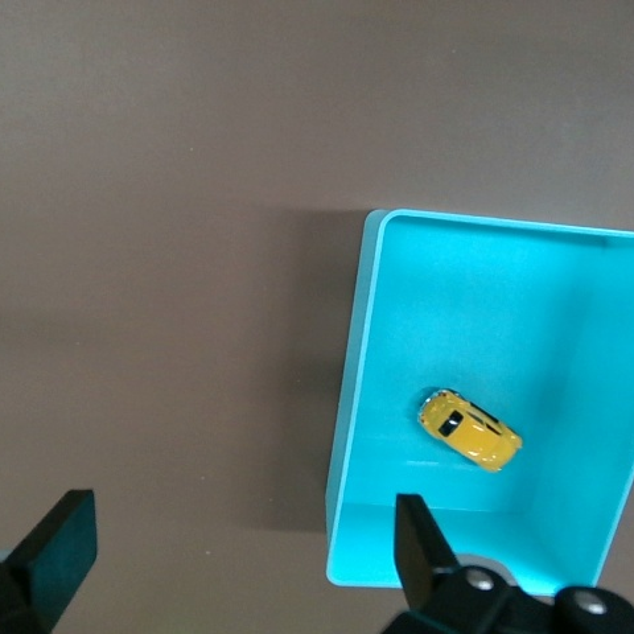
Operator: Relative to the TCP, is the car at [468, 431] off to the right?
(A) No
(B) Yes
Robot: (B) Yes
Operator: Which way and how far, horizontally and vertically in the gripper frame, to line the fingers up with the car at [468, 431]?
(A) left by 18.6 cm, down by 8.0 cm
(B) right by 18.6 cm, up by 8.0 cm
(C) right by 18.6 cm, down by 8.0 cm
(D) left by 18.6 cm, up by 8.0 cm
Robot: (C) right by 18.6 cm, down by 8.0 cm
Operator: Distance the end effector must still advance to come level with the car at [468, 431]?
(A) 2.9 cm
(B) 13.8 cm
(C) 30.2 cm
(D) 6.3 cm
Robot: (C) 30.2 cm
